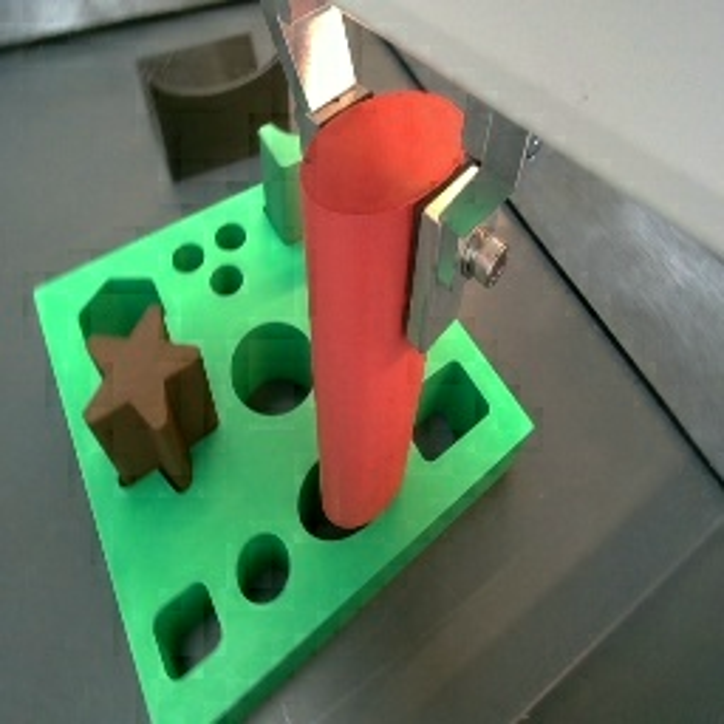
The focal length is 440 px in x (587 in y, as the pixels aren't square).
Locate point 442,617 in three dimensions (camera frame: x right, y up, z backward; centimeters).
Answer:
(5.3, -11.3, -26.3)

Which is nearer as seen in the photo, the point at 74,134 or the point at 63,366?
the point at 63,366

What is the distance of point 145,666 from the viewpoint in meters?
0.20

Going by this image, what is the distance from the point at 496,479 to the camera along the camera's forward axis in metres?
0.29

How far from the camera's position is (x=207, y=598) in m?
0.23

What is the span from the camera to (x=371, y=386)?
164 millimetres

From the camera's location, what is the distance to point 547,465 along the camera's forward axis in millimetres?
313

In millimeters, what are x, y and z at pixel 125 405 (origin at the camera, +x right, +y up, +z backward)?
(-103, -14, -199)

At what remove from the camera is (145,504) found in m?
0.23

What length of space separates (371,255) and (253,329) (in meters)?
0.17

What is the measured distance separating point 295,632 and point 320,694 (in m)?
0.05

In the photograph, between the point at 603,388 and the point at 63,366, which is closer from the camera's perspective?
the point at 63,366

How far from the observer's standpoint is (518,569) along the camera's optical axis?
0.914ft

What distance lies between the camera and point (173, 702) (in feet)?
0.63

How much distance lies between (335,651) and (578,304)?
0.29 meters

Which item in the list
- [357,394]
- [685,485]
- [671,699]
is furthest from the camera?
[685,485]

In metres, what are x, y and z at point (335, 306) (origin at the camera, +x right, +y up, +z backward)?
(-0.006, 0.014, -0.146)

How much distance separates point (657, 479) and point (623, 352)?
0.09 m

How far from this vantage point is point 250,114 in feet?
1.34

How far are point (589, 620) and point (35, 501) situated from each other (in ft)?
1.14

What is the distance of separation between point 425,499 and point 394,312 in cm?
12.0

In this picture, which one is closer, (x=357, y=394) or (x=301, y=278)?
(x=357, y=394)

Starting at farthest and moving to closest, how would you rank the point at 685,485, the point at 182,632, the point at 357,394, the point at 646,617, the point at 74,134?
1. the point at 74,134
2. the point at 685,485
3. the point at 646,617
4. the point at 182,632
5. the point at 357,394
